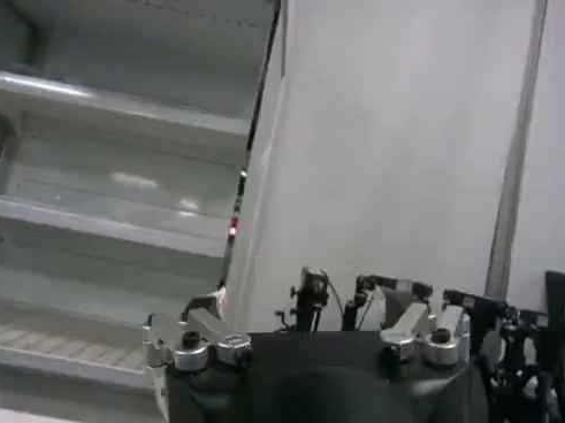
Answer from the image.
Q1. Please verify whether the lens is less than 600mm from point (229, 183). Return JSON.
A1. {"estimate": false}

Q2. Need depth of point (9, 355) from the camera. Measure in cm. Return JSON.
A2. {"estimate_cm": 97.7}

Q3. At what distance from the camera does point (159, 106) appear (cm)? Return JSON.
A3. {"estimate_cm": 107.4}

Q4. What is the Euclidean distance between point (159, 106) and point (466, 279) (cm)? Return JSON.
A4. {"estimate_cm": 139.8}

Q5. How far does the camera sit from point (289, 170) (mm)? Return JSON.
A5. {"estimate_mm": 1588}

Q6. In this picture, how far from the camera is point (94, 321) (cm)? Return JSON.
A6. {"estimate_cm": 132.4}

